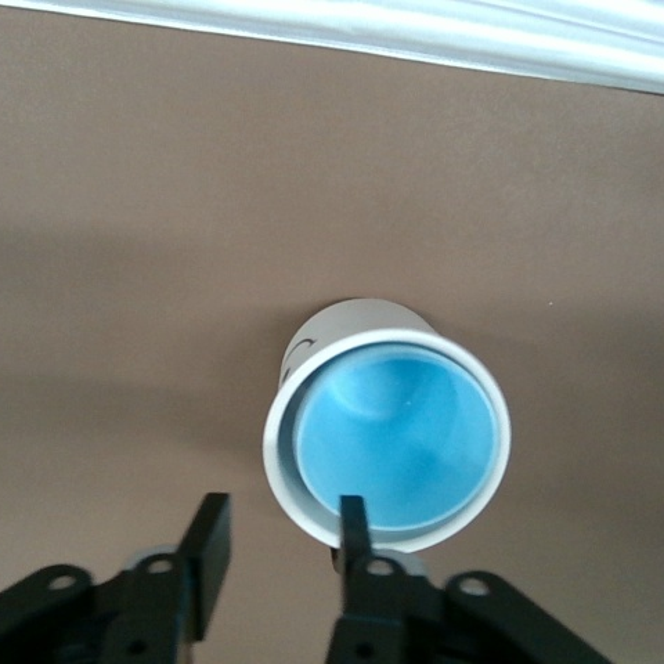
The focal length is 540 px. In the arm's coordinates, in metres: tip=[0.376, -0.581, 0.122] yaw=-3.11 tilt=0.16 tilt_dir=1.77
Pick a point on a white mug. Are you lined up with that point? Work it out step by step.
White mug: pixel (300, 490)
Going straight down, the gripper lands at: (286, 487)
Gap right in the picture: about 0.006 m
Gap up in the picture: about -0.005 m
Picture right, in the arm's axes = (cos(yaw), sin(yaw)) = (cos(-3.11), sin(-3.11)) = (-1.000, -0.032)
Picture up, in the arm's axes = (-sin(yaw), cos(yaw)) = (0.032, -1.000)
Move = gap right * picture right + gap up * picture up = 0.006 * (-1.000, -0.032) + (-0.005) * (0.032, -1.000) = (-0.006, 0.005) m
New position = tip + move = (0.376, -0.581) + (-0.006, 0.005) = (0.370, -0.576) m
Distance to move = sqrt((-0.006)^2 + 0.005^2) = 0.008 m
Lined up (within 0.02 m)? 0.008 < 0.02, so yes
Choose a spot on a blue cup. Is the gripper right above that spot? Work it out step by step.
Blue cup: pixel (396, 443)
Going straight down, the gripper lands at: (286, 487)
Gap right in the picture: about 0.052 m
Gap up in the picture: about -0.013 m (as if seen from straight overhead; perspective puts the point's pixel above the landing spot)
Picture right, in the arm's axes = (cos(yaw), sin(yaw)) = (cos(-3.11), sin(-3.11)) = (-1.000, -0.032)
Picture up, in the arm's axes = (-sin(yaw), cos(yaw)) = (0.032, -1.000)
Move = gap right * picture right + gap up * picture up = 0.052 * (-1.000, -0.032) + (-0.013) * (0.032, -1.000) = (-0.052, 0.011) m
New position = tip + move = (0.376, -0.581) + (-0.052, 0.011) = (0.324, -0.570) m
Distance to move = sqrt((-0.052)^2 + 0.011^2) = 0.053 m
Lined up (within 0.02 m)? 0.053 >= 0.02, so no
